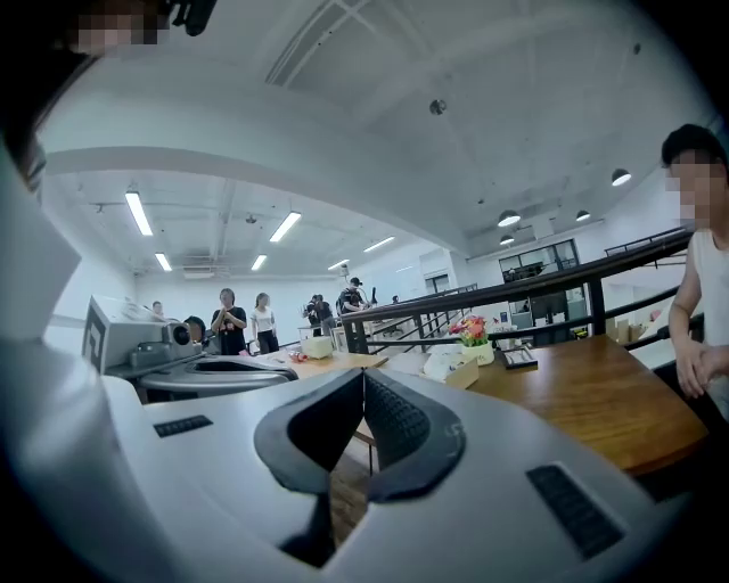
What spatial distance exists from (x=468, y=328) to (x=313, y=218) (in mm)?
4324

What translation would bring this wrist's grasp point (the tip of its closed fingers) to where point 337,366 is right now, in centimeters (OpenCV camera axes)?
(-15.1, 37.4, 77.7)

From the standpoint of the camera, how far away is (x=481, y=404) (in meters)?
0.06

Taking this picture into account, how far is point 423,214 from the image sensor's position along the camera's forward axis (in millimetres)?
3007

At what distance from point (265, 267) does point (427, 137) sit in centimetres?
565.1

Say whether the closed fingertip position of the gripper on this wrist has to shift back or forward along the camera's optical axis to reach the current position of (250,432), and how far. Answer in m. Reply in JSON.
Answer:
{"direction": "back", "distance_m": 0.067}

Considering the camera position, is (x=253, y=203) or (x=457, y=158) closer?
(x=457, y=158)

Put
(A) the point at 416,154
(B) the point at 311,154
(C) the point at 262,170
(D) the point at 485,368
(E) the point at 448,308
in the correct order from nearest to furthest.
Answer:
(D) the point at 485,368 < (E) the point at 448,308 < (C) the point at 262,170 < (B) the point at 311,154 < (A) the point at 416,154

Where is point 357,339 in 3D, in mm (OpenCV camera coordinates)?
(-77, 415, 1332)

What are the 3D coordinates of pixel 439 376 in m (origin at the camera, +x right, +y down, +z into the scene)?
(0.202, 0.249, 0.431)

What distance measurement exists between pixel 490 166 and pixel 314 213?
4.02 meters

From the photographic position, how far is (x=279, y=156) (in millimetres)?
1145

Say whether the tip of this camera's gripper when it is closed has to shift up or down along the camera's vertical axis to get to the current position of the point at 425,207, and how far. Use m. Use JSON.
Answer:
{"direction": "up", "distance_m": 1.620}

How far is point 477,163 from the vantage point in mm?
2609

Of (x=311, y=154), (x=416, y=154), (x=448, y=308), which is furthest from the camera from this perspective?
(x=416, y=154)

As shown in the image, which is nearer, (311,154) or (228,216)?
(311,154)

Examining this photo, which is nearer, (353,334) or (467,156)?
(353,334)

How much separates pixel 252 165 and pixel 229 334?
2.32 meters

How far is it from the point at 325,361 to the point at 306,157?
174.4cm

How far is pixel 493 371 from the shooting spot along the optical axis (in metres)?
0.48

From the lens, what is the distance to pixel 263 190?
2.78 metres

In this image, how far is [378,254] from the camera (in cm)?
595.0

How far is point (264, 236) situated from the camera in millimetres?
4288

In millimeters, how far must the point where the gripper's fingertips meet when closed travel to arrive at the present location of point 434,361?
462

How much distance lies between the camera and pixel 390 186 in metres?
2.31

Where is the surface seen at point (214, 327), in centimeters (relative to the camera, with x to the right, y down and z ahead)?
(-234.1, 61.5, 211.8)

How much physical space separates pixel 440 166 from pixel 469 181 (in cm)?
92.5
